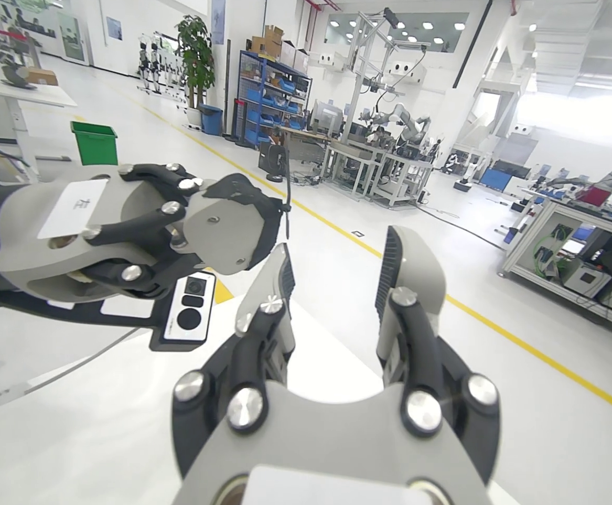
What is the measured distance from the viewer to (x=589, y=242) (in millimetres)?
1970

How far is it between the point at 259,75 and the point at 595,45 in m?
6.346

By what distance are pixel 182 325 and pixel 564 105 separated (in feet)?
25.730

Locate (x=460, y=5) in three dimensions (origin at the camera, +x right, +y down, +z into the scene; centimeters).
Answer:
(333.4, -534.2, 443.9)

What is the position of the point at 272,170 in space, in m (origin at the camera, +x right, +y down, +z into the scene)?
(-0.478, -1.275, 3.646)

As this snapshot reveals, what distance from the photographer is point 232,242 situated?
13.9cm

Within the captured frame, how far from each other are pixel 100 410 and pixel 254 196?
1.257 feet

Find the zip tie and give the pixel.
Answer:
[286, 207]

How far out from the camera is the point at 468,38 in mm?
4555

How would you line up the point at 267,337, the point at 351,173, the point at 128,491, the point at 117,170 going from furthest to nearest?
the point at 351,173 > the point at 128,491 > the point at 117,170 > the point at 267,337

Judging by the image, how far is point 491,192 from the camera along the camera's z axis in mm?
5611

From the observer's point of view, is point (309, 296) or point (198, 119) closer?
point (309, 296)

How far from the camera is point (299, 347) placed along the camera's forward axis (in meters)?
0.467

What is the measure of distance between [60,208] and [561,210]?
324.3 cm

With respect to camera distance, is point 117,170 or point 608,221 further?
point 608,221

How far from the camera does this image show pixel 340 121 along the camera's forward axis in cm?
399.5

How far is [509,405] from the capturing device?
3.710 feet

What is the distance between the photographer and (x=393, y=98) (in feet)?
12.832
